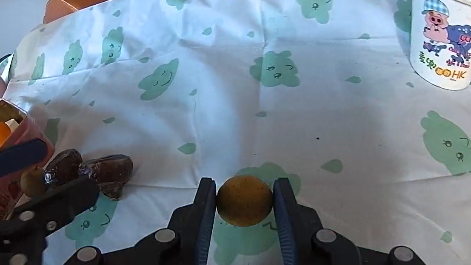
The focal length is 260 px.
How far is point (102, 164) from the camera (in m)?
0.152
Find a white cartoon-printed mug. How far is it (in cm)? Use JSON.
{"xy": [455, 12], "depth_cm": 14.1}
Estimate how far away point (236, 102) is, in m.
0.210
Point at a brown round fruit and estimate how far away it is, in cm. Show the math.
Pixel: (244, 198)
Edges: (244, 175), (244, 226)
Apparent size = 226 - 175 = 51 px
Actual size ~ 2.4 cm
Depth = focal length * actual size / apparent size = 260 * 2.4 / 51 = 12.2 cm
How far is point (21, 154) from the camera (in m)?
0.136
